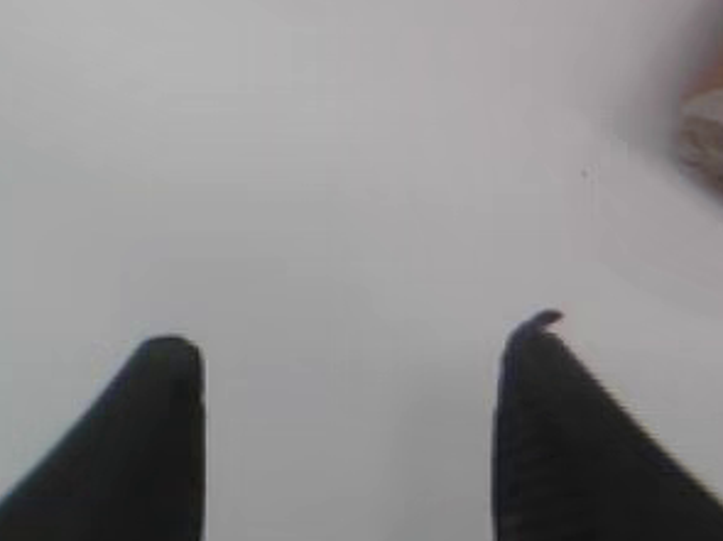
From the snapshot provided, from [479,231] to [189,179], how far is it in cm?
7.0

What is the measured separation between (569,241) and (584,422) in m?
0.19

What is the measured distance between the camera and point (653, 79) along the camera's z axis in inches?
11.41

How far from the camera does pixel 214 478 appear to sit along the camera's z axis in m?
0.29

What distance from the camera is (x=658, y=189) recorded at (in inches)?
11.48

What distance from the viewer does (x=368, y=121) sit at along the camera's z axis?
28.8 centimetres

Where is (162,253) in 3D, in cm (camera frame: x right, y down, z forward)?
(-4.7, -0.4, 28.8)

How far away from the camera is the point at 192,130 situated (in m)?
0.29

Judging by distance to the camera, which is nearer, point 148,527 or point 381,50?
point 148,527

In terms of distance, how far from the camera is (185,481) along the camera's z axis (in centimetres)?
11.0

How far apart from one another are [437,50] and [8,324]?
121 mm

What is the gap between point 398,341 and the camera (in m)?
0.29

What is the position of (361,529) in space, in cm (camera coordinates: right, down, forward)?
(0.0, 6.0, 29.4)

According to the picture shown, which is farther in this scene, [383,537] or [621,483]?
[383,537]

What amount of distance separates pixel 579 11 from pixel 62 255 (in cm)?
13.7

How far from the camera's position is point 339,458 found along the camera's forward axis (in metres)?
0.29

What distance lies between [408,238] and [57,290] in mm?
84

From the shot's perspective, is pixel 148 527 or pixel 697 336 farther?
pixel 697 336

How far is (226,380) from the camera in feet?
0.95

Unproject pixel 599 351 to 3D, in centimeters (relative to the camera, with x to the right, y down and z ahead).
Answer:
(5.6, 1.9, 29.4)

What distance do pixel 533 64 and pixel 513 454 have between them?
0.19m
